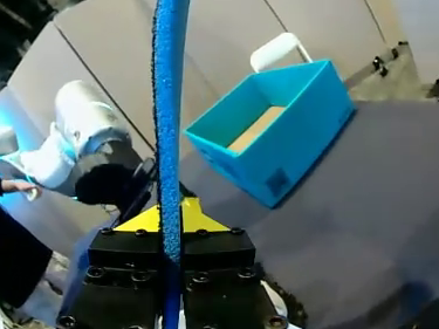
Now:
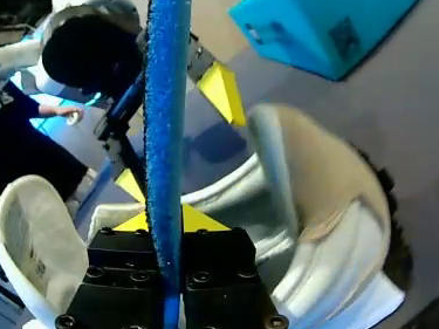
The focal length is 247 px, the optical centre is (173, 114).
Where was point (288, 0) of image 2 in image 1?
[241, 164]
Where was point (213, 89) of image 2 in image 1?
hidden
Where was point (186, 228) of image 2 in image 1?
on the gripper
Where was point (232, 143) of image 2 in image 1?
hidden
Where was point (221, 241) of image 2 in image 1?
on the gripper
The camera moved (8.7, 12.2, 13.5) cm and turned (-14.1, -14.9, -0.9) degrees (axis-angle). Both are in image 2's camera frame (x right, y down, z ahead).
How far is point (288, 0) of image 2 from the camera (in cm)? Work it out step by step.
Same point in image 1: (241, 164)
Lens distortion: too large to triangulate
Depth ≈ 23.9 cm
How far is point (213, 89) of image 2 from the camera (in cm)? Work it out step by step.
Same point in image 1: hidden, so can't triangulate
Depth ≈ 16.0 cm
